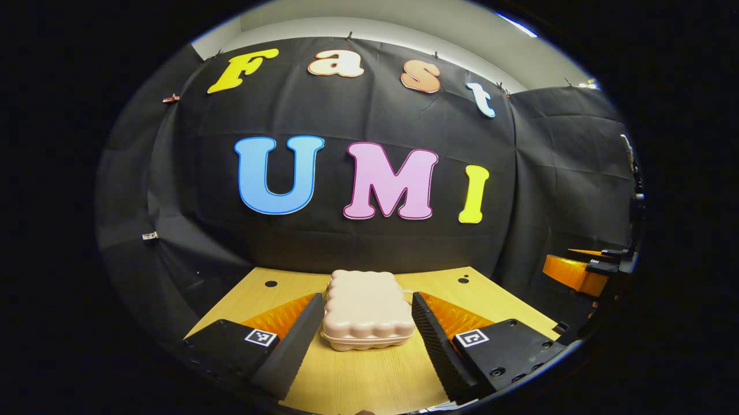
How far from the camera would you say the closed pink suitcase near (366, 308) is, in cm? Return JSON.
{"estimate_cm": 44.0}

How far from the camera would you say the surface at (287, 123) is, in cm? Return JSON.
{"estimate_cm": 57.8}

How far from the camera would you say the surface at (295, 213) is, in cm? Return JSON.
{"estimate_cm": 65.0}

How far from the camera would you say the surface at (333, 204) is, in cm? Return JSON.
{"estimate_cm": 67.7}

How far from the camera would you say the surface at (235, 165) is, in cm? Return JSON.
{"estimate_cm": 55.4}

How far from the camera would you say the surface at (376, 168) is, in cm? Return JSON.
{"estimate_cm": 68.4}

